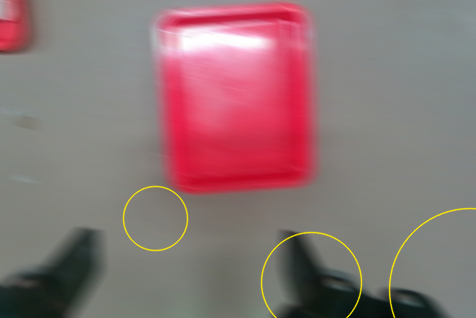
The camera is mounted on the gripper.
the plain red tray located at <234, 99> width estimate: 263 millimetres
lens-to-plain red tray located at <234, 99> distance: 598 millimetres
